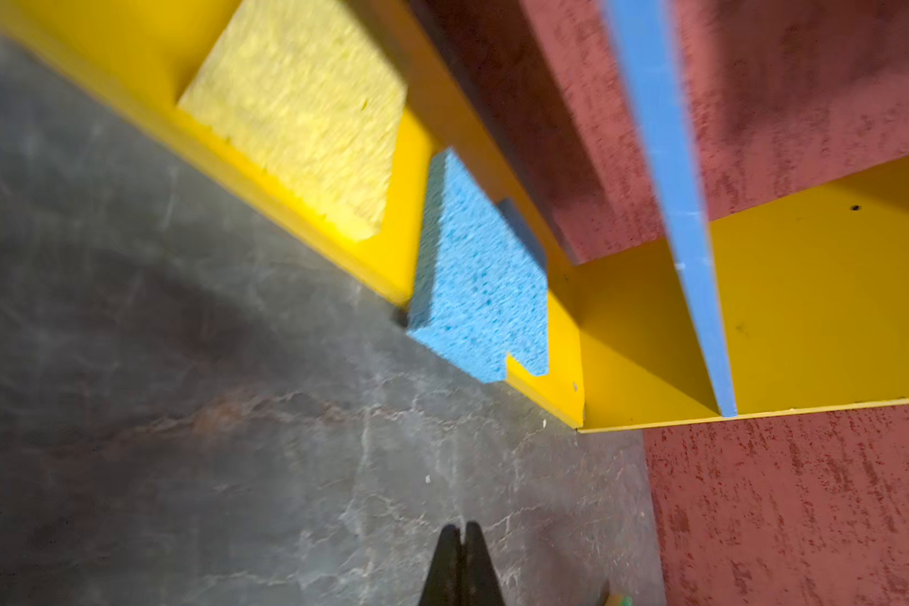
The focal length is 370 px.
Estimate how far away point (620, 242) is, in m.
0.582
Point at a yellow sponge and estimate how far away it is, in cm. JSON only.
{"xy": [296, 88], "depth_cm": 14.2}
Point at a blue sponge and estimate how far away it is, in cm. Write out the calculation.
Pixel: (478, 306)
Edges: (478, 186), (478, 379)
Span in the image = 379 − 186 = 193 px
Actual span ≈ 12.4 cm
Distance from the camera = focal length × actual span ÷ span in the image = 370 × 12.4 ÷ 193 = 23.8 cm
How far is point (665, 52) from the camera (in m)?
0.086
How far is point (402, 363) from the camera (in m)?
0.201
